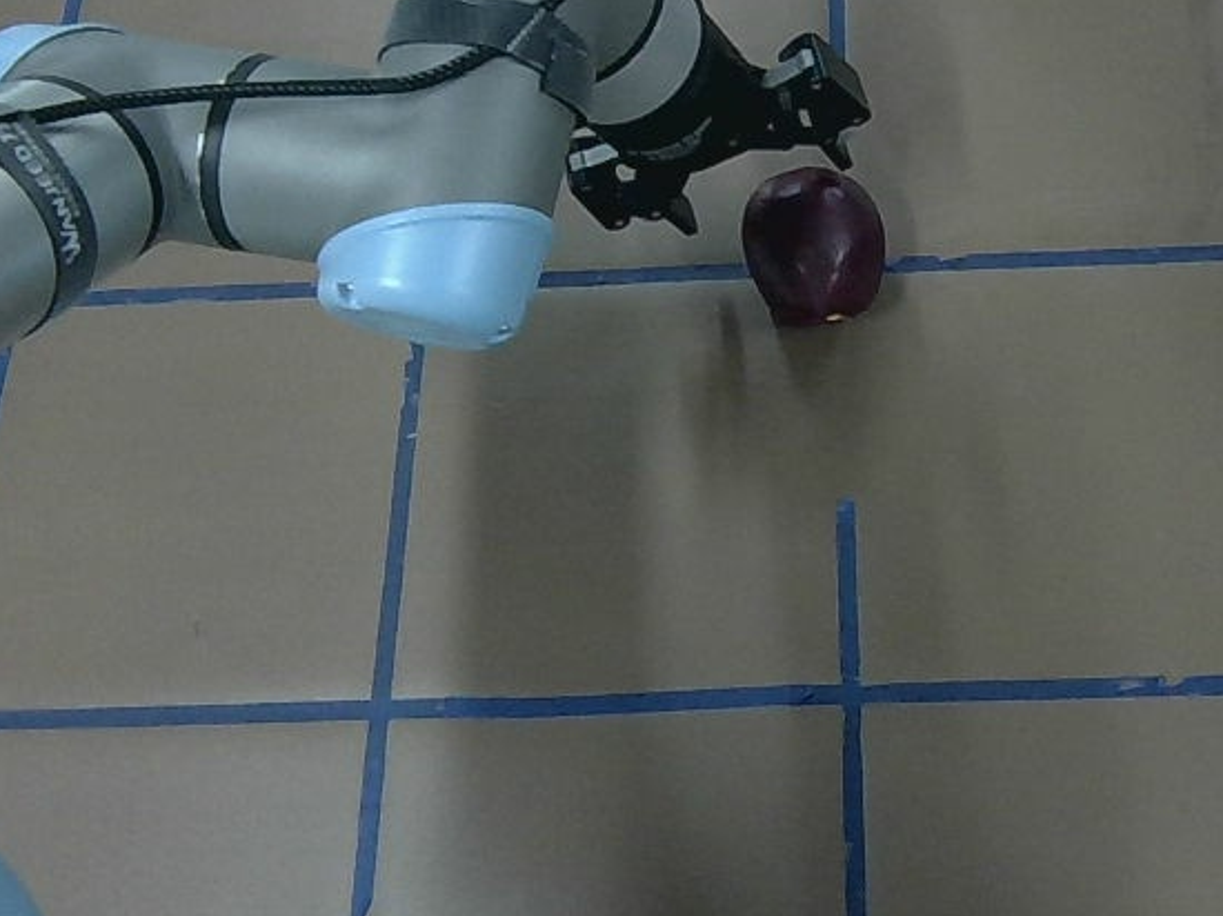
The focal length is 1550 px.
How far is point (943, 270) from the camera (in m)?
0.880
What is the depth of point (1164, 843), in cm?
74.8
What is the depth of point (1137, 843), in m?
0.748
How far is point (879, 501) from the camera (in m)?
0.828
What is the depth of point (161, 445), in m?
0.863
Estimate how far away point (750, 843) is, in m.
0.757
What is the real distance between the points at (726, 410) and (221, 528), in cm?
27.9
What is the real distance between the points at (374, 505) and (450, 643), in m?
0.089
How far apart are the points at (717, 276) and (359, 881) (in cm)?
36.4
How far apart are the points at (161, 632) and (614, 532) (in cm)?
24.2
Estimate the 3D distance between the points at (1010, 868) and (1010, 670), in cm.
9.4
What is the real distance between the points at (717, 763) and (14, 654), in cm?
37.6
